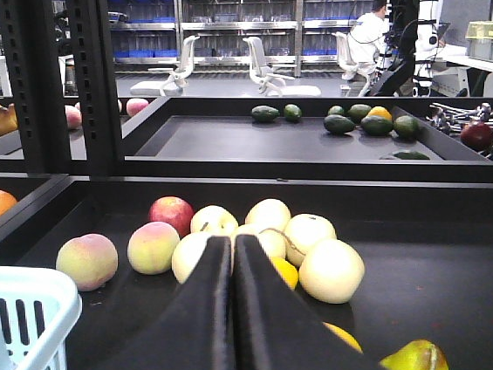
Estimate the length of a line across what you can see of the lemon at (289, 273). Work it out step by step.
True size: about 4.0 cm
Edge pixels: (277, 256), (296, 283)
Apparent size = sqrt((296 - 277)^2 + (283 - 256)^2) = 33 px
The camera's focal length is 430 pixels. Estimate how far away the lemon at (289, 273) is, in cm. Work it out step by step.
Depth = focal length * true size / apparent size = 430 * 4.0 / 33 = 52.1 cm
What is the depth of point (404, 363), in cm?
37.2
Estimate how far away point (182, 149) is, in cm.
118.3
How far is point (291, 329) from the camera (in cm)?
7.4
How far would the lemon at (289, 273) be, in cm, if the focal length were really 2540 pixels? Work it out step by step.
Depth = focal length * true size / apparent size = 2540 * 4.0 / 33 = 307.9 cm
